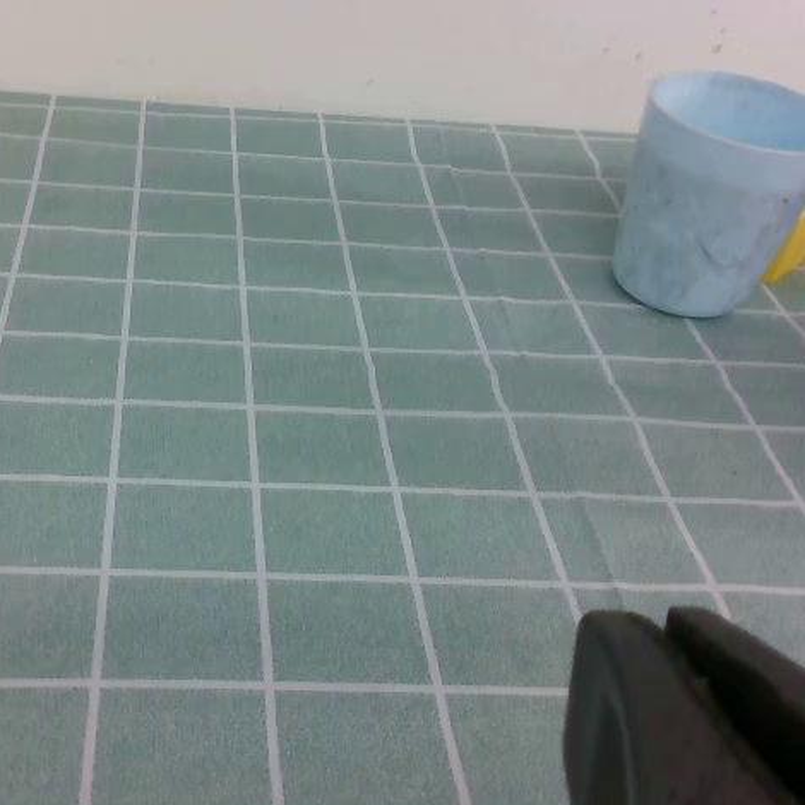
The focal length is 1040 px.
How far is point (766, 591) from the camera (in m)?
0.34
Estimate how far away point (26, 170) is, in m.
0.51
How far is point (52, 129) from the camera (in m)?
0.55
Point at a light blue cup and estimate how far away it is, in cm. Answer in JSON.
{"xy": [715, 196], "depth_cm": 41.7}
